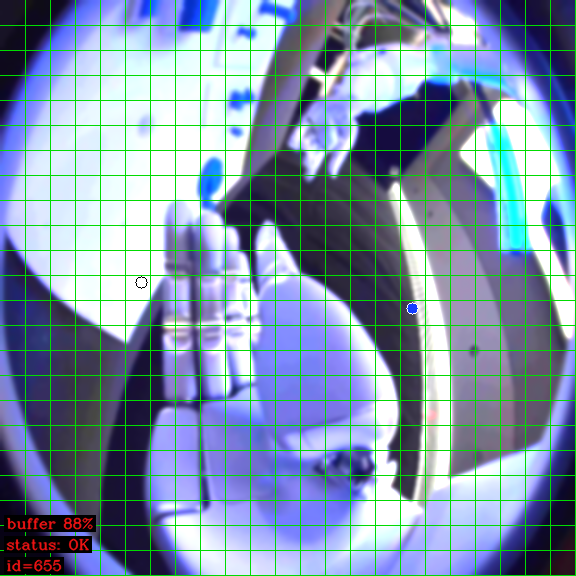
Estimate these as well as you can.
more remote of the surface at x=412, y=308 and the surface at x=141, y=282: the surface at x=412, y=308
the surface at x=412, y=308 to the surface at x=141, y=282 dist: 87.8in
